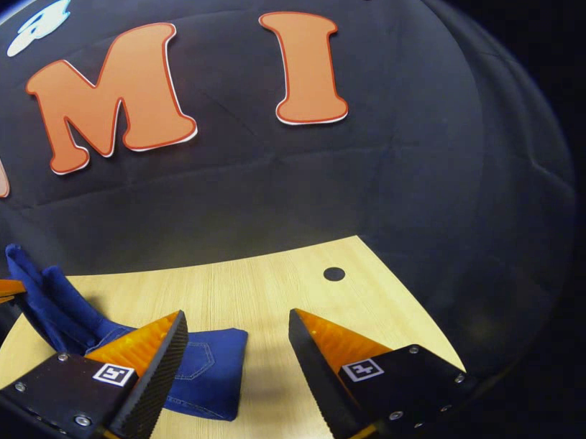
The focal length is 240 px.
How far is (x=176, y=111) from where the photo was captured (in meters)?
0.341

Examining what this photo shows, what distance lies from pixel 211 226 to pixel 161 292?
25.5cm

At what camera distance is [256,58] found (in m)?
0.320

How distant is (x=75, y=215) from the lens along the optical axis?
39.4cm

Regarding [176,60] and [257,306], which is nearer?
[176,60]

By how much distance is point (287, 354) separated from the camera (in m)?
0.364

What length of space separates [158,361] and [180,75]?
0.453m

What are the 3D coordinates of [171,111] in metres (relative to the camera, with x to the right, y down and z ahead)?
(-0.210, -0.232, 0.337)

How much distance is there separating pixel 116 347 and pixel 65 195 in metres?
0.560

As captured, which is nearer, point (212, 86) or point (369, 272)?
point (212, 86)

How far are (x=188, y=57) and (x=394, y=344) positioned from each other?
2.314 ft

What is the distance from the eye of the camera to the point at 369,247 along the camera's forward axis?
717 millimetres

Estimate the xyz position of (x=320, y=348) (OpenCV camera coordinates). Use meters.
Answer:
(0.019, 0.074, 0.101)

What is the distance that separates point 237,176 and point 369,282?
1.360 ft

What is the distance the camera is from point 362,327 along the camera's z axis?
40.5cm

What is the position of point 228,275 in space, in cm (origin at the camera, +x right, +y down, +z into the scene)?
(-16.9, 17.4, 58.8)

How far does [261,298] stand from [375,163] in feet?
1.514

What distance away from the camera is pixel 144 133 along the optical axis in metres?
0.345

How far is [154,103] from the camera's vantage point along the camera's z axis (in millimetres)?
316

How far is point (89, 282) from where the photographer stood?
52.2 cm

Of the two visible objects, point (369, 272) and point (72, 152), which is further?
point (369, 272)
